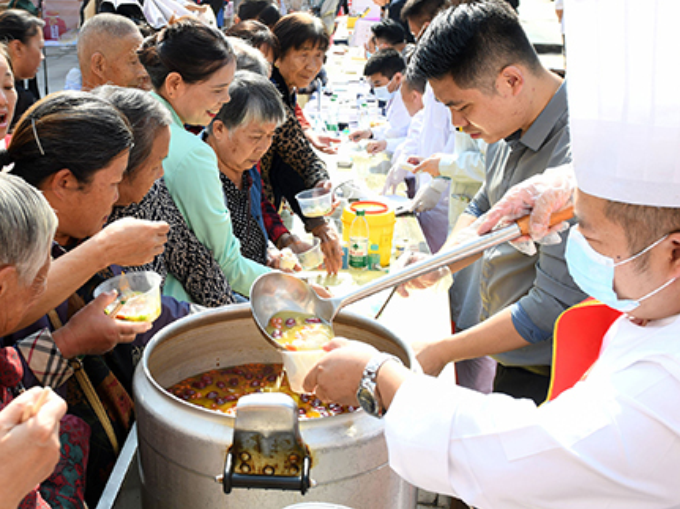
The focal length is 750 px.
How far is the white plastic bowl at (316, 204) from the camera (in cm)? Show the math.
Edge pixels: (296, 198), (332, 198)
Physical size ≈ 17.4 cm
Size in pixels = 332 - 296 = 36 px
Distance = focal length × physical size / size in pixels = 750 × 17.4 / 36 = 362.5 cm
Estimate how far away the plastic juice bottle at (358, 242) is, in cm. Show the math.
Edge pixels: (360, 208), (358, 268)
Physical size ≈ 29.2 cm
Size in pixels = √((360 - 358)² + (268 - 208)²) = 60 px
Distance = focal length × physical size / size in pixels = 750 × 29.2 / 60 = 365.0 cm
